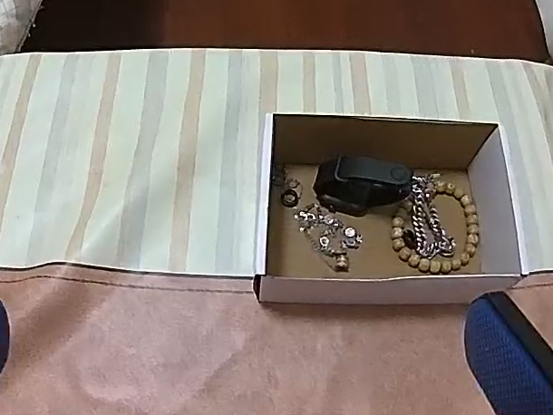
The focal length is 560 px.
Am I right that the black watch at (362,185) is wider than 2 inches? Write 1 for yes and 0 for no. 1
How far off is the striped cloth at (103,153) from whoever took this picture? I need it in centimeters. Around 45.9 centimeters.
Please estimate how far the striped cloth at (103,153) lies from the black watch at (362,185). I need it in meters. Around 0.213 meters.
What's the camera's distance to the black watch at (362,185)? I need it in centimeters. Around 39.1 centimeters.
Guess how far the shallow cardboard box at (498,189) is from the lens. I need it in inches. Around 14.7 inches.
